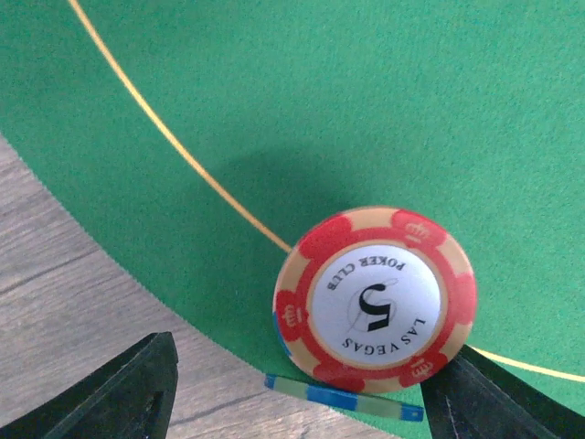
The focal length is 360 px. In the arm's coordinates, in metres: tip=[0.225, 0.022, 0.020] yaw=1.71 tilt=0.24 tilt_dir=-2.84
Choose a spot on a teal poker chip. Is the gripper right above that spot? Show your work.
Teal poker chip: pixel (370, 404)
Going straight down, the gripper lands at: (298, 353)
Gap right in the picture ≈ 0.016 m
Gap up in the picture ≈ -0.001 m
Picture right, in the arm's axes = (cos(yaw), sin(yaw)) = (cos(1.71), sin(1.71)) = (-0.139, 0.990)
Picture up, in the arm's axes = (-sin(yaw), cos(yaw)) = (-0.990, -0.139)
Move = gap right × picture right + gap up × picture up = 0.016 × (-0.139, 0.990) + (-0.001) × (-0.990, -0.139) = (-0.001, 0.016) m
New position = tip + move = (0.225, 0.022) + (-0.001, 0.016) = (0.224, 0.038) m
Length of the move = √((-0.001)² + 0.016²) = 0.016 m
Lined up (within 0.02 m)? 0.016 < 0.02, so yes
